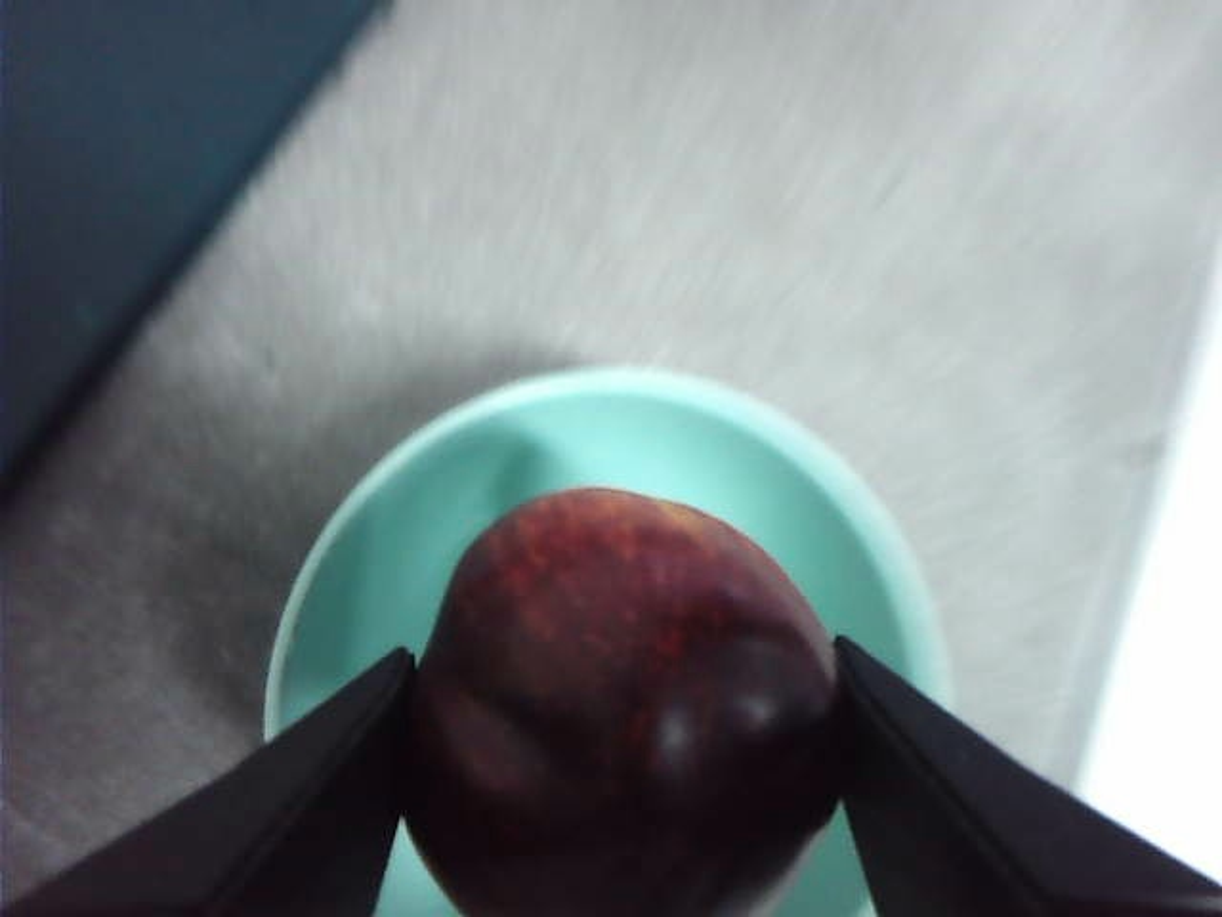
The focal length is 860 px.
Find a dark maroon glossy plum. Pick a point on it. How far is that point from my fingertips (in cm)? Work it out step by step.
Where the fingertips would meet: at (632, 668), depth ≈ 12.3 cm
Dark maroon glossy plum: at (625, 749), depth ≈ 9.6 cm
Forward = object depth − fingertip depth = 9.6 − 12.3 = -2.7 cm
Right of the fingertips ≈ -0.1 cm
Down from the fingertips ≈ 0.3 cm
Distance = √(forward² + right² + down²) = √((-2.7)² + (-0.1)² + 0.3²) = 2.7 cm
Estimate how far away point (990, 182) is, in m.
0.273
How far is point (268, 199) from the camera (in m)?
0.221
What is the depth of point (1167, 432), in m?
0.268
